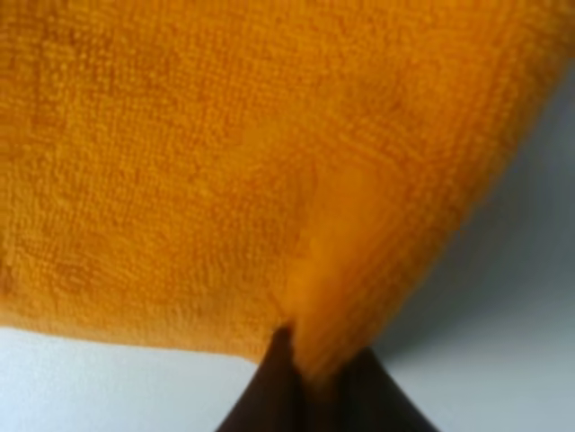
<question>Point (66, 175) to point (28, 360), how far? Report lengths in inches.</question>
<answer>They're about 2.2 in apart.</answer>
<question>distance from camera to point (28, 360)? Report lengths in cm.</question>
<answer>It's about 13.6 cm away.</answer>
